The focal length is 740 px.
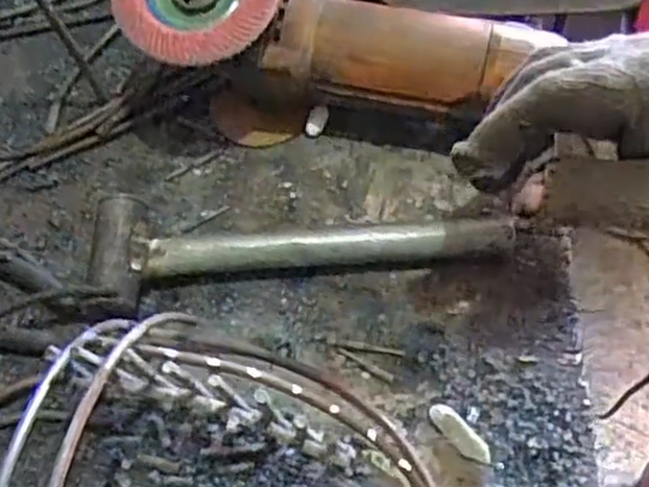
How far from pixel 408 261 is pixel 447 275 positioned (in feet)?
0.08

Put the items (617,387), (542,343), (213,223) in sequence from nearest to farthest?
(542,343)
(213,223)
(617,387)

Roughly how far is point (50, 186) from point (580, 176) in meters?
0.34

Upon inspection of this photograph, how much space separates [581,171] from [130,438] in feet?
0.88

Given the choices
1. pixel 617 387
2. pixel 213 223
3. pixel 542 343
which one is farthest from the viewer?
pixel 617 387

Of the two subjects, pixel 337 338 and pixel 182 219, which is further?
pixel 182 219

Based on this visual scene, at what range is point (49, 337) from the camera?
42.7cm

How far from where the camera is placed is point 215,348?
1.368 feet

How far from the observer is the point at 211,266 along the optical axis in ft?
1.40

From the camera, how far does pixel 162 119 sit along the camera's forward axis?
19.43 inches

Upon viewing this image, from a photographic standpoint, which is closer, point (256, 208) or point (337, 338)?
point (337, 338)

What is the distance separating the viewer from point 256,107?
487 millimetres

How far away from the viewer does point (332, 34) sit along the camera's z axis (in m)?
0.43

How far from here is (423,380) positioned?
0.41 m

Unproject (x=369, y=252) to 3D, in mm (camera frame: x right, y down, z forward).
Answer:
(26, 5, 426)

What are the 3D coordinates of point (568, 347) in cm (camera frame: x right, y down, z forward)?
(13.3, 5.7, 40.3)

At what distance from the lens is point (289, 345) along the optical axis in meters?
0.42

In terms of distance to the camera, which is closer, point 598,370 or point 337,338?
point 337,338

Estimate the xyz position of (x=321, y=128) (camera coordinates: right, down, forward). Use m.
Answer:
(-0.002, -0.074, 0.479)

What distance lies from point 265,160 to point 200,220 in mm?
58

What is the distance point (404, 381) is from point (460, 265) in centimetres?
7.7

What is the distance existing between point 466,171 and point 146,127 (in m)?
0.25

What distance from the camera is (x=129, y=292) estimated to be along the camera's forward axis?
418 millimetres
